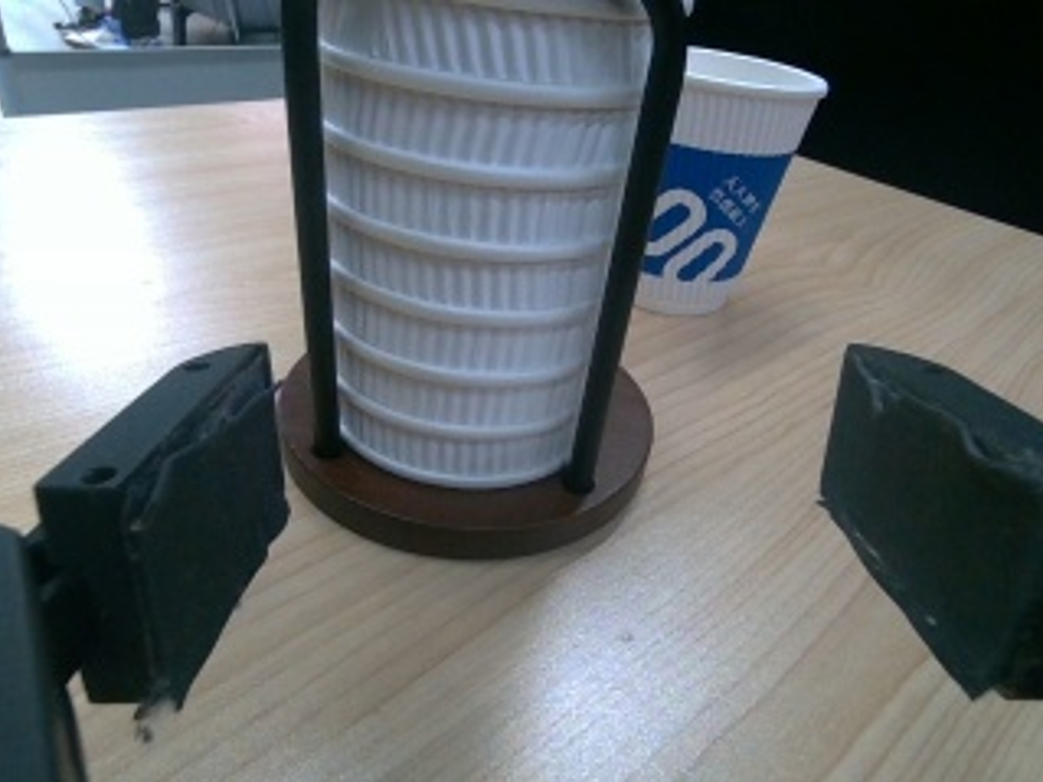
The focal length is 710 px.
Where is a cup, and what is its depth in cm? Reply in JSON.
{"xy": [747, 103], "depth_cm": 23.4}
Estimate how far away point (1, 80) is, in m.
1.409
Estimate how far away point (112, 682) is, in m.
0.072
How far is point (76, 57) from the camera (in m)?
1.453
